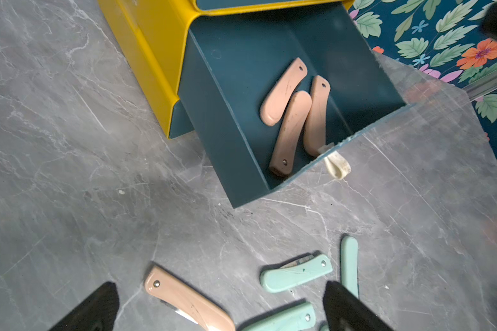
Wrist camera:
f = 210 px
[request] how far do I still have to push forward to be even with the pink knife at <191, 304>
[reply] 6.5 cm
[request] Please state the horizontal and vertical adjustment that aligns the gripper's axis with the pink knife at <191, 304>.
[reply] Left by 3.2 cm / down by 10.9 cm
